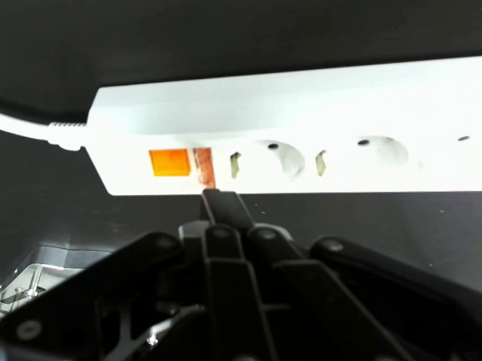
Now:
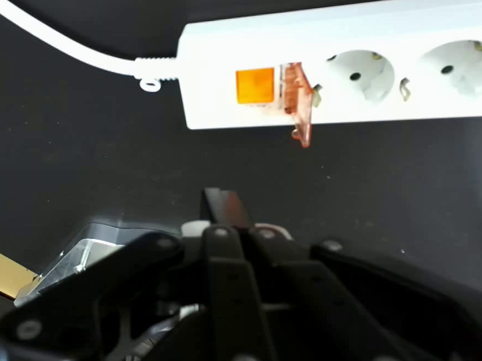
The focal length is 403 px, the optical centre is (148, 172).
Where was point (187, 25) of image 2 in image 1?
[100, 89]
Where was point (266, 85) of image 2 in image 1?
[181, 162]
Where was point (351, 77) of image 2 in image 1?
[269, 146]
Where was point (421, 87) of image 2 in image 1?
[335, 166]
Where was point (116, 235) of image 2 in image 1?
[65, 256]
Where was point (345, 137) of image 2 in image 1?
hidden
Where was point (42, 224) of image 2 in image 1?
out of view
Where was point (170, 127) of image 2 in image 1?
hidden
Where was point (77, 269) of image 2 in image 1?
[29, 293]
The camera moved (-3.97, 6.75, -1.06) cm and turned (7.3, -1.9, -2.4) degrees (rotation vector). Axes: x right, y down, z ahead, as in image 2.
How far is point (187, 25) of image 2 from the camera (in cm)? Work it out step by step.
In image 1: (100, 89)
Lens distortion: small
With the camera's turn undone = (100, 89) rotated by (-7.3, 1.9, 2.4) degrees = (117, 140)
Shift in y = 140 - 25 = 115 px
Pixels from centre = 140 - 172 = -32 px
Depth = (focal length · move down - pixels from centre · move ahead) / shift = (403 · 6.75 - (-32) · (-1.06)) / 115 = (2720.25 - 33.92) / 115 = 2686.33 / 115 = 23.4 cm
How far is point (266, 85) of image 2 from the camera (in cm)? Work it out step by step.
In image 1: (181, 162)
Lens distortion: small
With the camera's turn undone = (181, 162) rotated by (-7.3, 1.9, 2.4) degrees = (194, 215)
Shift in y = 215 - 85 = 130 px
Pixels from centre = 215 - 172 = 43 px
Depth = (focal length · move down - pixels from centre · move ahead) / shift = (403 · 6.75 - 43 · (-1.06)) / 130 = (2720.25 - (-45.58)) / 130 = 2765.83 / 130 = 21.3 cm
